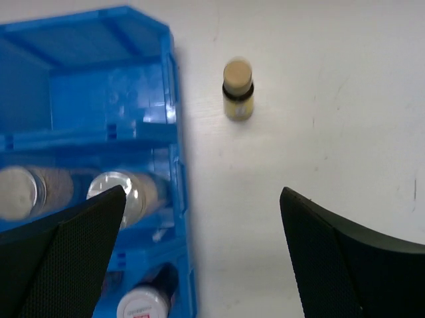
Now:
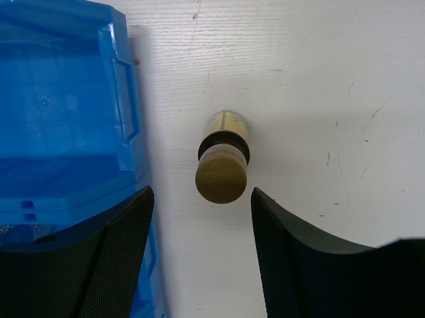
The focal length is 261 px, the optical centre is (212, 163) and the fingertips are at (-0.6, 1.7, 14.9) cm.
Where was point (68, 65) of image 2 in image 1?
[132, 71]
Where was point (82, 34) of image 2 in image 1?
[145, 50]
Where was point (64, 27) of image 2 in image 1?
[139, 39]
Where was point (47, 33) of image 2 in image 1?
[126, 47]
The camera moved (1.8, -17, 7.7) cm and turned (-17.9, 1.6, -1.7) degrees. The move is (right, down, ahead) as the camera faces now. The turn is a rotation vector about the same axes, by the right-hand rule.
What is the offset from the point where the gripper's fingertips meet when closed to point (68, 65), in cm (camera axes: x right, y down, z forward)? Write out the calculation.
In image 1: (132, 71)
Lens distortion: small
Corrected for the turn = (132, 71) rotated by (17.9, -1.6, 1.7) degrees = (113, -41)
Disparity in y = -41 − 65 = -106 px
Pixels from centre = -41 − 163 = -204 px
Depth = (focal length × move down − pixels from centre × move ahead) / disparity = (261 × (-17) − (-204) × 7.7) / (-106) = (-4437 − (-1570.8)) / (-106) = -2866.2 / (-106) = 27.0 cm
Right of the camera ≈ -15.1 cm
Down from the camera ≈ -10.2 cm
From the fingertips = (right, down, depth) − fingertips = (-15.1, -10.2, 27.0) − (-0.6, 1.7, 14.9) = (-14.5, -11.9, 12.1) cm
Between the fingers? no
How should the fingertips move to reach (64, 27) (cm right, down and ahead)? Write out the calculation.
In image 1: (139, 39)
Lens distortion: small
Corrected for the turn = (139, 39) rotated by (17.9, -1.6, 1.7) degrees = (118, -88)
Disparity in y = -88 − 27 = -115 px
Pixels from centre = -88 − 163 = -251 px
Depth = (focal length × move down − pixels from centre × move ahead) / disparity = (261 × (-17) − (-251) × 7.7) / (-115) = (-4437 − (-1932.7)) / (-115) = -2504.3 / (-115) = 21.8 cm
Right of the camera ≈ -12.6 cm
Down from the camera ≈ -11.5 cm
From the fingertips = (right, down, depth) − fingertips = (-12.6, -11.5, 21.8) − (-0.6, 1.7, 14.9) = (-12.0, -13.2, 6.9) cm
Between the fingers? no
